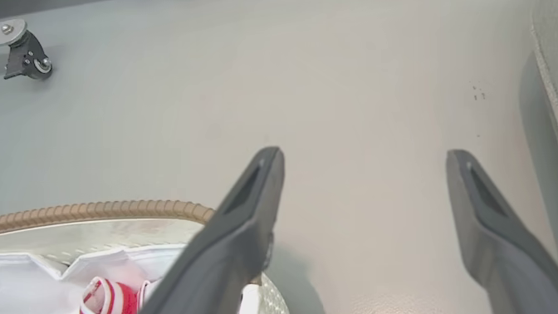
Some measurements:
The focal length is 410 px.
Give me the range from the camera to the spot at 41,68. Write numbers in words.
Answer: sixty-three centimetres
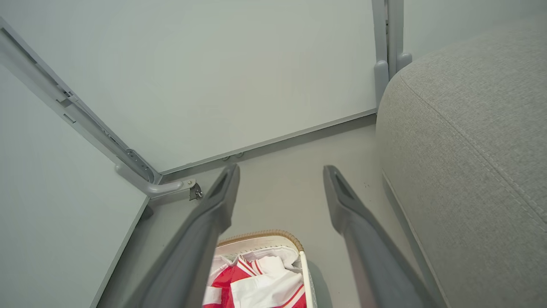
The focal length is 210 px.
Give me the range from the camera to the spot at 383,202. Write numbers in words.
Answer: fifty-five centimetres
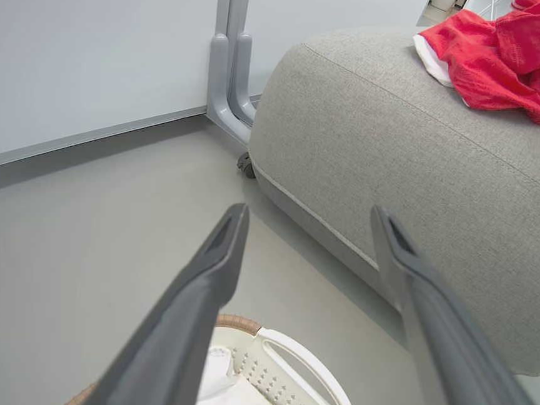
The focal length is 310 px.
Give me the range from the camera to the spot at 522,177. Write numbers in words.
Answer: twenty-nine centimetres
